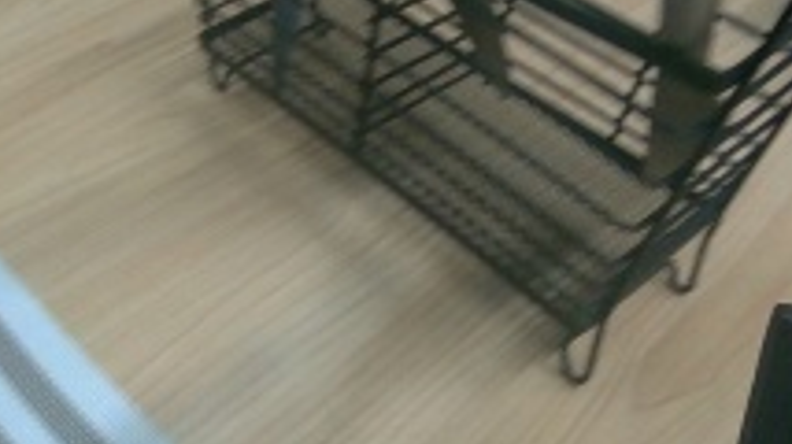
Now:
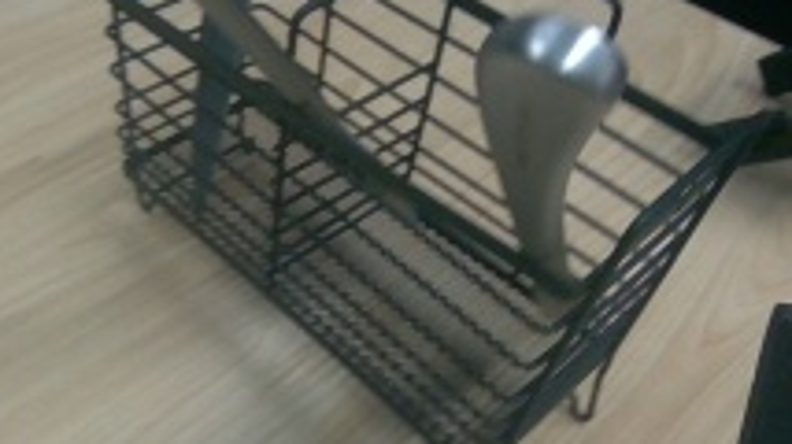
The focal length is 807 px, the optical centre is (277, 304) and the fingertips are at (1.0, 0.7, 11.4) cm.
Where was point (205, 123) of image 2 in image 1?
[284, 1]
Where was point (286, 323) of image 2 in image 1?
[375, 192]
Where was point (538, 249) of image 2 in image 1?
[681, 40]
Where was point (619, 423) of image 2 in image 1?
[722, 296]
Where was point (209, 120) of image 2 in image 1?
out of view
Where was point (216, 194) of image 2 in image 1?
[297, 71]
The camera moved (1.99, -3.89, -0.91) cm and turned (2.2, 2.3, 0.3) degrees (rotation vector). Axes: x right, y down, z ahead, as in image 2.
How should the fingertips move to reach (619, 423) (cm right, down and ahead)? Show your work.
Same point in image 1: (722, 296)
Lens distortion: small
Corrected for the turn = (722, 296) rotated by (-2.2, -2.3, -0.3) degrees = (681, 325)
Disparity in y = 325 - 423 = -98 px
Pixels from centre = 325 - 304 = 21 px
Depth = (focal length * move down - pixels from centre * move ahead) / disparity = (807 * (-3.89) - 21 * (-0.91)) / (-98) = (-3139.23 - (-19.11)) / (-98) = -3120.12 / (-98) = 31.8 cm
Right of the camera = (x - centre x) * depth / focal length = (619 - 277) * 31.8 / 807 = 13.5 cm
Down from the camera = (y - centre y) * depth / focal length = (423 - 304) * 31.8 / 807 = 4.7 cm
Offset = (right, down, depth) - fingertips = (13.5, 4.7, 31.8) - (1.0, 0.7, 11.4) = (12.5, 4.0, 20.4) cm
Between the fingers? no
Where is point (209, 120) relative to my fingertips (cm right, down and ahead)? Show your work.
Same point in image 1: out of view, so can't triangulate
Depth by eye: about 32.5 cm
Right of the camera = (x - centre x) * depth / focal length = (209 - 277) * 32.5 / 807 = -2.7 cm
Down from the camera = (y - centre y) * depth / focal length = (120 - 304) * 32.5 / 807 = -7.4 cm
Offset = (right, down, depth) - fingertips = (-2.7, -7.4, 32.5) - (1.0, 0.7, 11.4) = (-3.7, -8.1, 21.1) cm
Between the fingers? no
